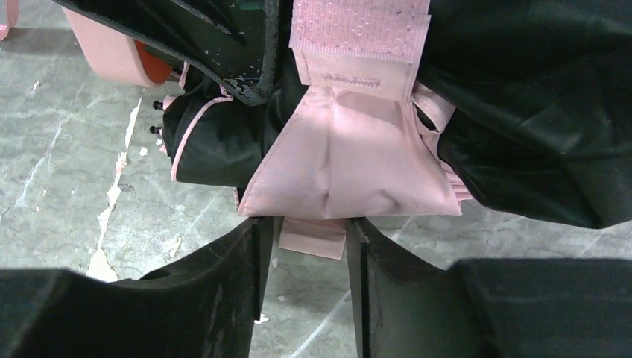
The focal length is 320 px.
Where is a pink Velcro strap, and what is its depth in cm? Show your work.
Location: (356, 37)
Endpoints: (294, 50), (422, 50)
Size in pixels = 422 − 294 = 128 px
True size ≈ 2.9 cm
Depth = focal length × true size ÷ size in pixels = 320 × 2.9 ÷ 128 = 7.2 cm
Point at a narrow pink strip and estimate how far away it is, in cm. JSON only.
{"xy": [226, 98], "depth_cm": 12.6}
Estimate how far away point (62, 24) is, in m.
0.15
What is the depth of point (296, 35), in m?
0.07
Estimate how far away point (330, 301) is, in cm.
15.6
